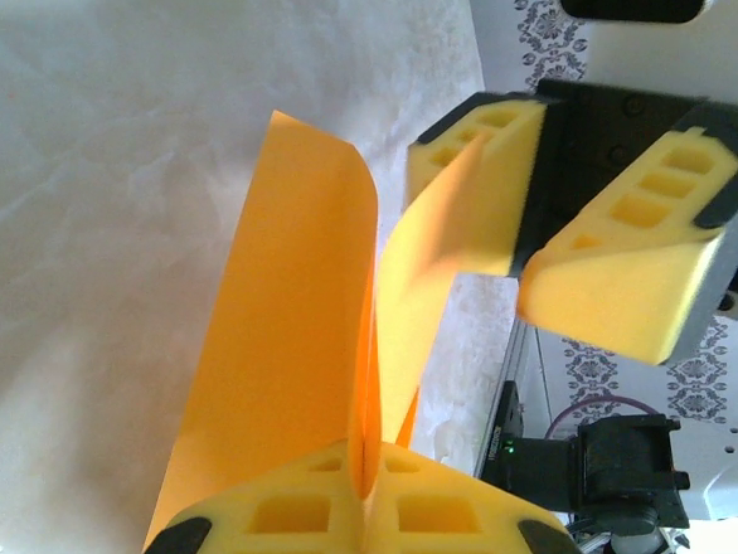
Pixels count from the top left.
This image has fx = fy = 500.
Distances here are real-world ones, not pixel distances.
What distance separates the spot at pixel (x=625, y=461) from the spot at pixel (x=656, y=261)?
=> About 35.7 centimeters.
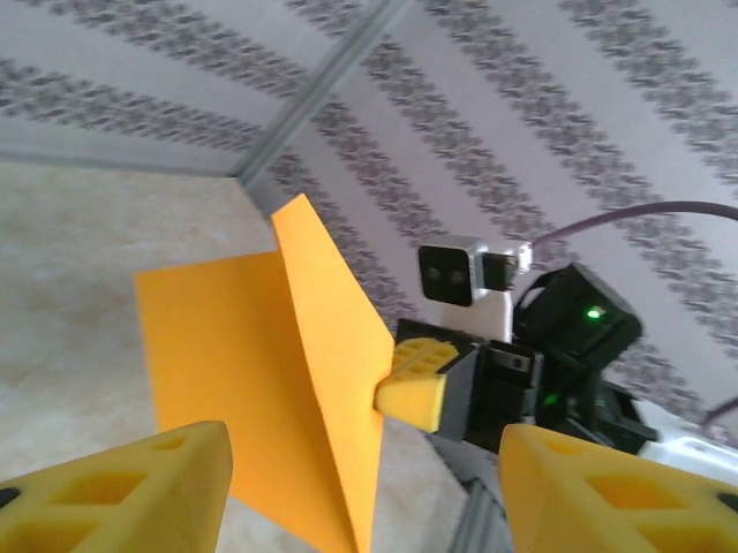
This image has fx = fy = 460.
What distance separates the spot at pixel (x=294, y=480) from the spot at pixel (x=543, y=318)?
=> About 20.8 centimeters.
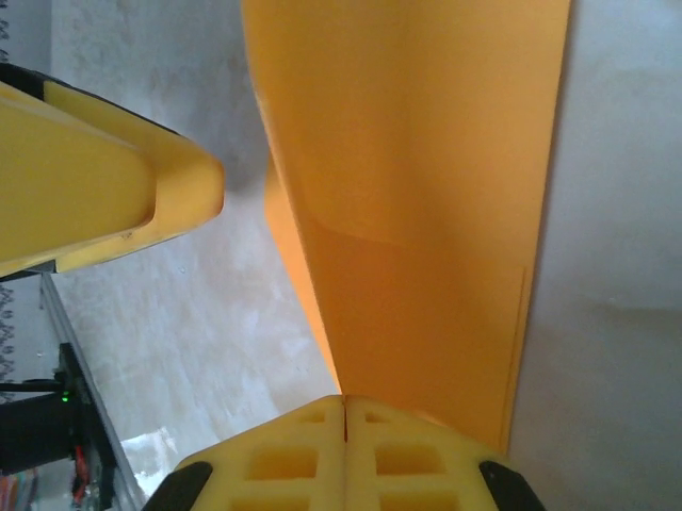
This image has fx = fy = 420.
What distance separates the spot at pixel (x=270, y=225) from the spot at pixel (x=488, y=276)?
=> About 8.6 centimeters.
